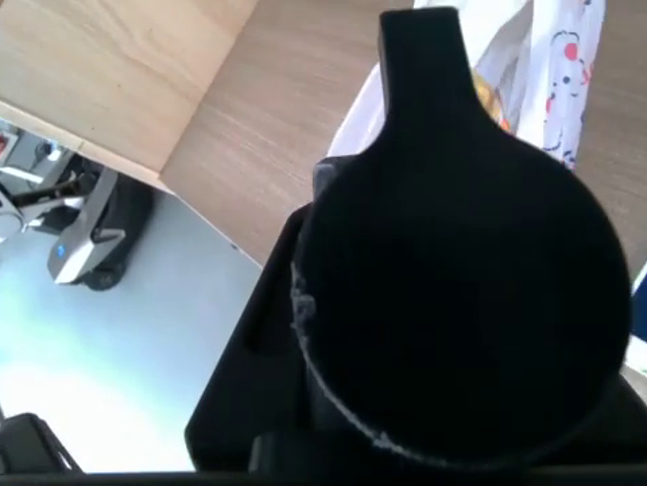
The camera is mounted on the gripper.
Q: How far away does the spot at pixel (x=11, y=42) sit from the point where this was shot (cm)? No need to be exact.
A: 48 cm.
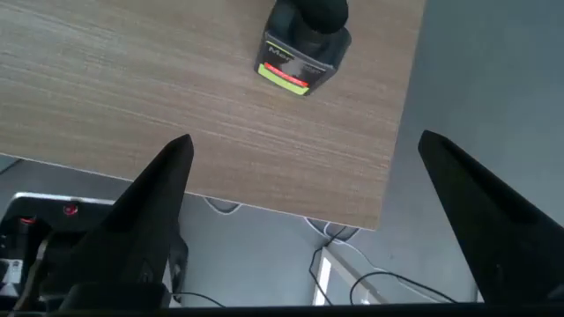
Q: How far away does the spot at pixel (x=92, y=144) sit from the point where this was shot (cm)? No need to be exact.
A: 26 cm.
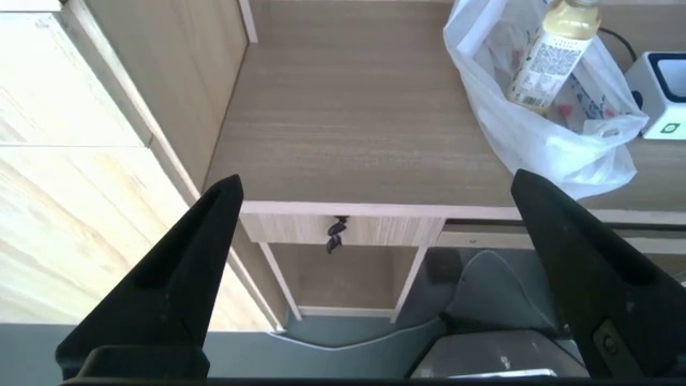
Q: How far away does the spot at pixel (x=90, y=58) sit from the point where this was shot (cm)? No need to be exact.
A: 25 cm.
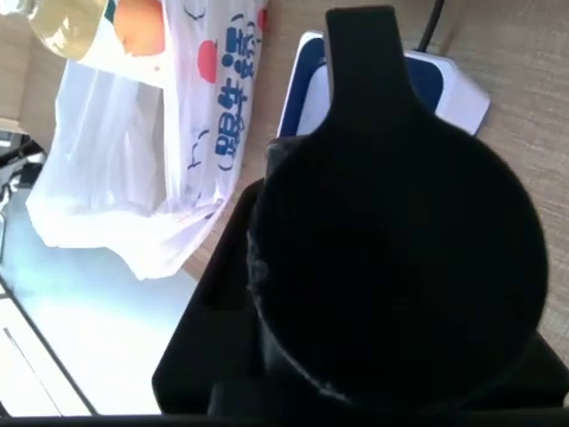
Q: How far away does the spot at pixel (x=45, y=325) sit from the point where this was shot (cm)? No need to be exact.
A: 219 cm.
